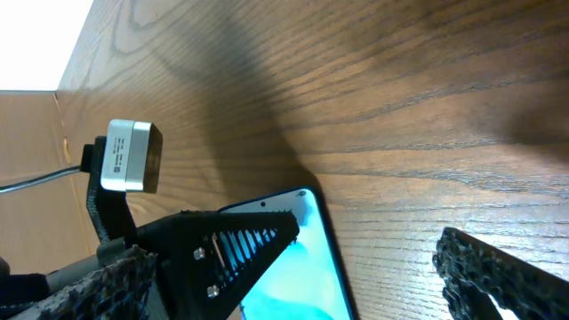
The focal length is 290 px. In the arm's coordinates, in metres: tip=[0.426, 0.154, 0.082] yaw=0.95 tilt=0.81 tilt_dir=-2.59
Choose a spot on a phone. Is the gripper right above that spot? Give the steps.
Phone: pixel (299, 292)
Spot straight below the gripper: (397, 205)
Offset right in the image ≈ -0.064 m
Offset up in the image ≈ -0.078 m
Image right, in the arm's axes = (cos(yaw), sin(yaw)) = (cos(0.95), sin(0.95)) = (0.582, 0.813)
Image up, in the arm's axes = (-sin(yaw), cos(yaw)) = (-0.813, 0.582)
Move = offset right × image right + offset up × image up = -0.064 × (0.582, 0.813) + (-0.078) × (-0.813, 0.582) = (0.026, -0.097) m
Goal = tip + move = (0.426, 0.154) + (0.026, -0.097) = (0.452, 0.057) m
Length of the move = √(0.026² + (-0.097)²) = 0.100 m
Lined up (within 0.02 m)? 0.100 ≥ 0.02, so no
